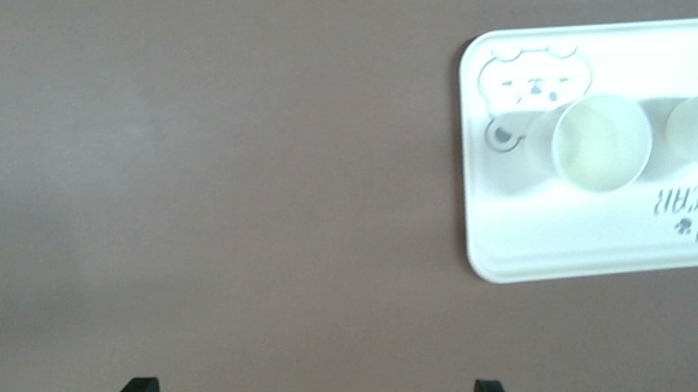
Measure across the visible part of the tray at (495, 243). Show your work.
Real span ~ 22.3 cm
Edge pixels: (618, 26), (633, 270)
Span in the image = sqrt((633 - 618)**2 + (270 - 26)**2) = 244 px
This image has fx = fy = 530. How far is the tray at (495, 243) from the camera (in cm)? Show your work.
Distance = focal length * real span / span in the image = 530 * 22.3 / 244 = 48.4 cm
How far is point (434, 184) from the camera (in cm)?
47.8
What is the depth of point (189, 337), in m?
0.487
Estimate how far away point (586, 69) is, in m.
0.470
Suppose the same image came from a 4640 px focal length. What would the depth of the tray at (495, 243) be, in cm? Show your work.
Distance = focal length * real span / span in the image = 4640 * 22.3 / 244 = 424.1 cm
